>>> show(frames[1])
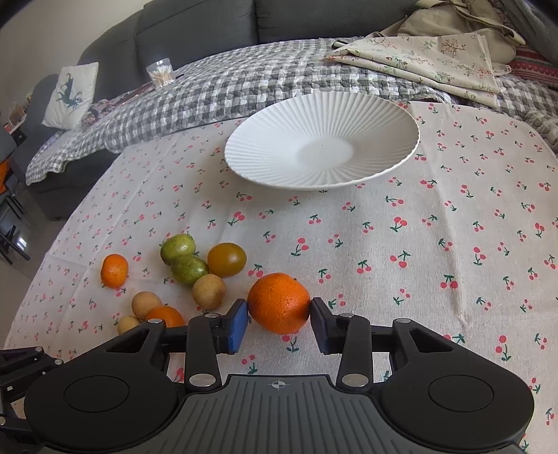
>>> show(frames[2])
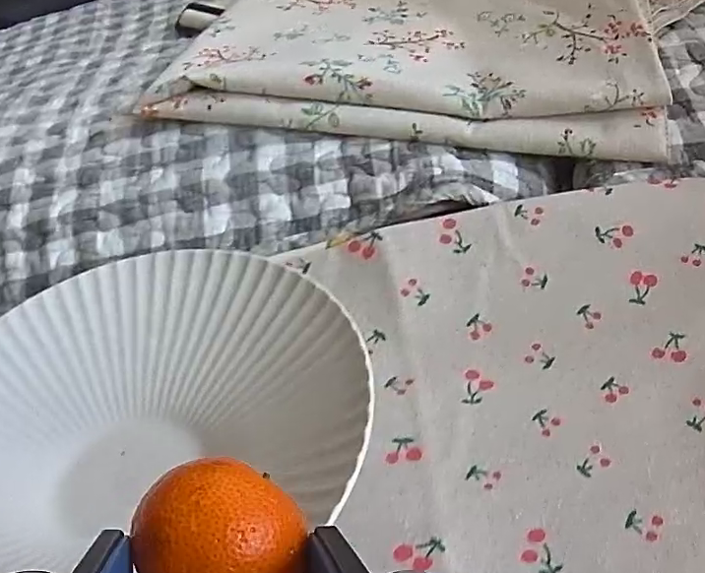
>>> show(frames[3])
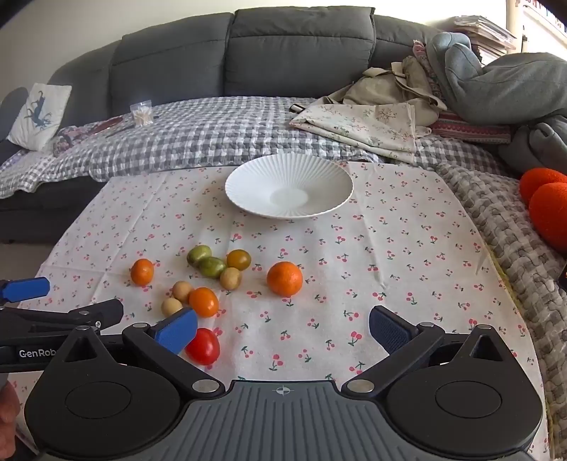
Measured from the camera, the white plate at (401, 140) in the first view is 233 millimetres away.
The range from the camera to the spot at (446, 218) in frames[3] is 395 millimetres.
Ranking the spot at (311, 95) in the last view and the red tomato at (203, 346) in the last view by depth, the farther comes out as the spot at (311, 95) in the last view.
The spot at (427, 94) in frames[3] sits 567 millimetres from the camera.
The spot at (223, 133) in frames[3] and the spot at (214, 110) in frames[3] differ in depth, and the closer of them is the spot at (223, 133) in frames[3].
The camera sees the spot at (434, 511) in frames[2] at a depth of 254 millimetres.
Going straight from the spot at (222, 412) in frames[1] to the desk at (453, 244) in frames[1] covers 208 millimetres.
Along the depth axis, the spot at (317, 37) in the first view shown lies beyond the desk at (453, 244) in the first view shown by 458 millimetres.
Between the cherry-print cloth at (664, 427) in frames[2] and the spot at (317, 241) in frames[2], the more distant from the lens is the spot at (317, 241) in frames[2].
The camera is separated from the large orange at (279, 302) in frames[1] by 127 millimetres.
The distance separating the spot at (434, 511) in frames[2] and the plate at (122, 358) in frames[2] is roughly 158 millimetres.
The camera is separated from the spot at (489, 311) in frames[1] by 137 millimetres.
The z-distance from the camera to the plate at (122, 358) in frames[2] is 321 millimetres.
